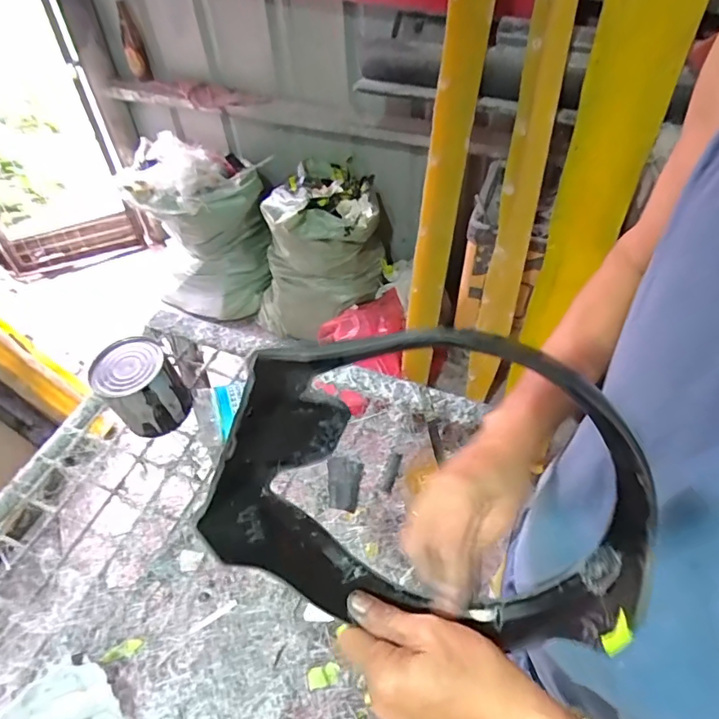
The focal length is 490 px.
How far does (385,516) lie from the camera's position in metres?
0.611

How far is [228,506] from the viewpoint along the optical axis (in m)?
0.295

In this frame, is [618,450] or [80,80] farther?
[80,80]

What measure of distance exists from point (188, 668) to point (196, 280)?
1.560 metres

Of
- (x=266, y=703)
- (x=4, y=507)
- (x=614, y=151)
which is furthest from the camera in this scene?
(x=614, y=151)

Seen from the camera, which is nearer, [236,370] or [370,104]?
[236,370]

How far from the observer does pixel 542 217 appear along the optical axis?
130.1 cm

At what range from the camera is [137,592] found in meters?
0.579

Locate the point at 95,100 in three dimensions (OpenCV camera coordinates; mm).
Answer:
(-1011, -989, 1880)

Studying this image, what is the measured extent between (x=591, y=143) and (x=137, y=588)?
112.0cm

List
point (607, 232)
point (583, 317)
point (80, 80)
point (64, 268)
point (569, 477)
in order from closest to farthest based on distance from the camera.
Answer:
point (569, 477), point (583, 317), point (607, 232), point (80, 80), point (64, 268)

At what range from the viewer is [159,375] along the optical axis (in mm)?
649

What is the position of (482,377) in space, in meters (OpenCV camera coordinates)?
(0.372, 0.055, 1.485)

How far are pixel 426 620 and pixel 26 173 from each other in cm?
260.1

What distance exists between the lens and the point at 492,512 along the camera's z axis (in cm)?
35.4

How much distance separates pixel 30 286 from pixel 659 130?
90.66 inches

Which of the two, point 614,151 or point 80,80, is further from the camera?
point 80,80

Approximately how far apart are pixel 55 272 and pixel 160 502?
192.6 cm

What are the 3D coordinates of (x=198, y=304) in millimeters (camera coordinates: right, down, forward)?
(-630, -214, 1925)

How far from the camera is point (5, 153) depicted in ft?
6.961

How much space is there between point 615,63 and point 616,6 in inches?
3.54

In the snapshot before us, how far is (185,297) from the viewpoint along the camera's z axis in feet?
6.317

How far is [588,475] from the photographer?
0.333 metres
